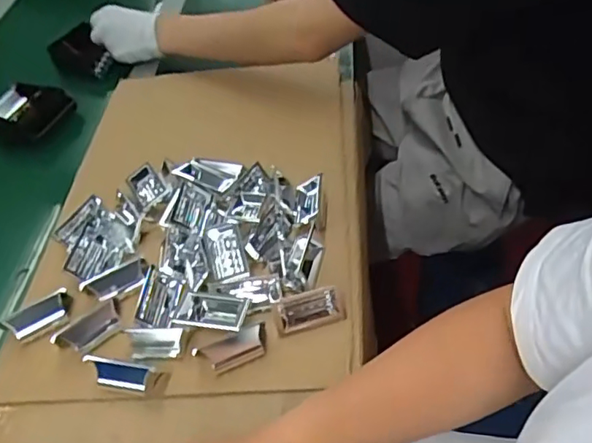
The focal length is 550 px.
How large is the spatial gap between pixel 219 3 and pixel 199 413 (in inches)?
39.18

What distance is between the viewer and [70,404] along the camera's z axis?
0.480 m

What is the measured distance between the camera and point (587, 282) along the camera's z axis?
13.15 inches

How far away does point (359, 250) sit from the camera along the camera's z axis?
55.9 cm

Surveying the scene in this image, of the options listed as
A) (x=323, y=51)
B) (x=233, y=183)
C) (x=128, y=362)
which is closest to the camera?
(x=128, y=362)

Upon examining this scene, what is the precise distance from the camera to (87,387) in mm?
486

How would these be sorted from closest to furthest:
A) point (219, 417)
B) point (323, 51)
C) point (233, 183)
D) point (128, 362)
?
point (219, 417), point (128, 362), point (233, 183), point (323, 51)

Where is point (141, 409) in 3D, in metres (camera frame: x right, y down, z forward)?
(-0.131, 0.161, 0.471)

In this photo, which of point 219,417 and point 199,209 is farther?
point 199,209

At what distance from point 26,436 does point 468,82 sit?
0.941 metres

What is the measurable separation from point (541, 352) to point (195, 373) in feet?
0.920

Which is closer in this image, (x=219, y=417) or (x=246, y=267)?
(x=219, y=417)

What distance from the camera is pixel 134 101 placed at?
819mm

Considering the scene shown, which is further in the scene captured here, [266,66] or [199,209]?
[266,66]

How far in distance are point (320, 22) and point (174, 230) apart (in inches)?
11.93

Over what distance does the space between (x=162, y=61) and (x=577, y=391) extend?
0.738 metres

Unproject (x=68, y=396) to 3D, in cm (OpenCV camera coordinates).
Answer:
(-19.8, 15.3, 48.5)

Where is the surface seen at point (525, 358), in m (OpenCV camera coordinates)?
(0.166, 0.099, 0.386)

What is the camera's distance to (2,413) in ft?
1.587

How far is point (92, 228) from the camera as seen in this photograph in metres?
0.606

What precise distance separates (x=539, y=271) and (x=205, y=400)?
288mm

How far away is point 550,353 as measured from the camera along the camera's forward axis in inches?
14.26

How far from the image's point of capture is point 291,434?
1.242 feet
